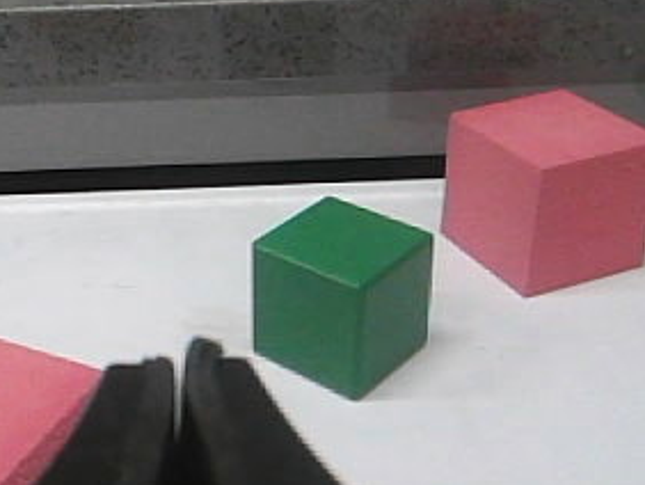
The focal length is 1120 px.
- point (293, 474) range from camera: 94 millimetres
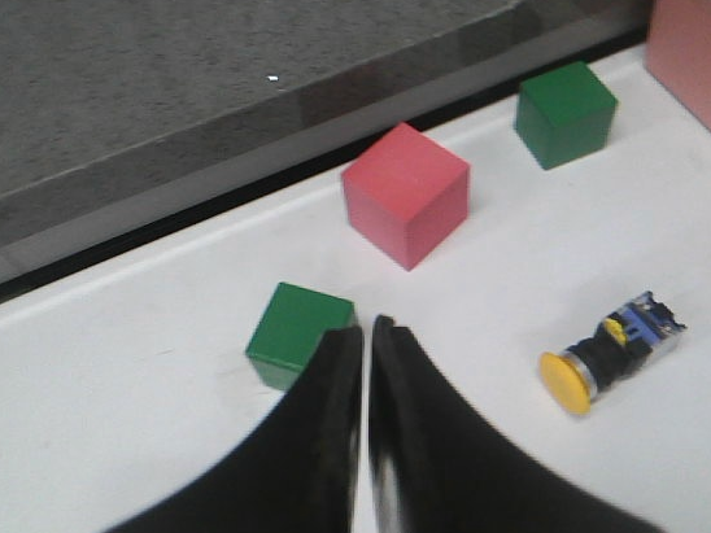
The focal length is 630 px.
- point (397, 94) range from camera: 440 millimetres
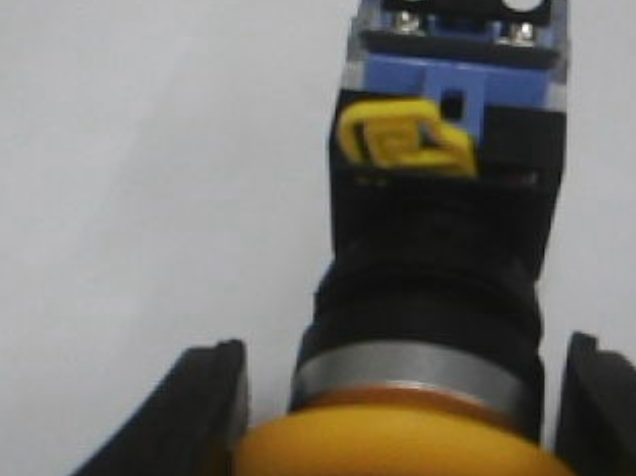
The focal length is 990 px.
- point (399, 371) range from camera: 106 millimetres
